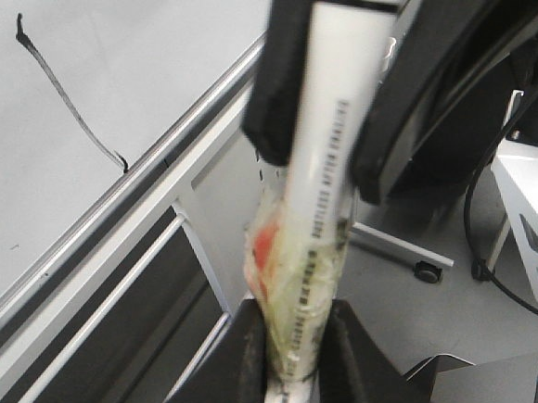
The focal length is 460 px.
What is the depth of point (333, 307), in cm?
10.6
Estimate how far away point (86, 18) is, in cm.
31.4
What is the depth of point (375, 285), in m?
1.247
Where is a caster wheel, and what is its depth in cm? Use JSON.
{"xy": [426, 272], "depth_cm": 121.0}
